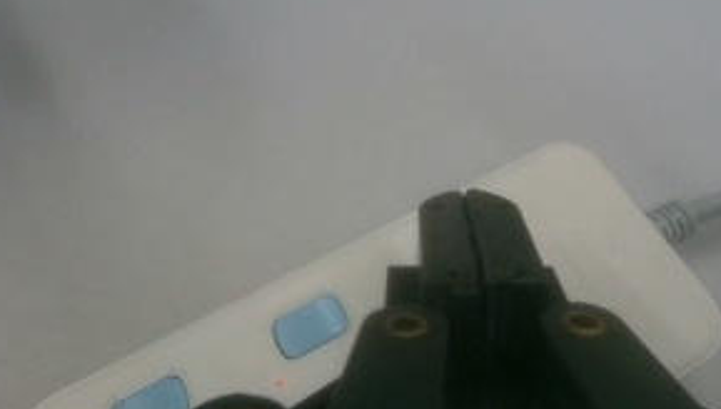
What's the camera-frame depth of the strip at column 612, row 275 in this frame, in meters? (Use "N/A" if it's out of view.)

About 0.134 meters.

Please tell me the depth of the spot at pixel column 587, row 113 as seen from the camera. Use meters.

Around 0.189 meters.

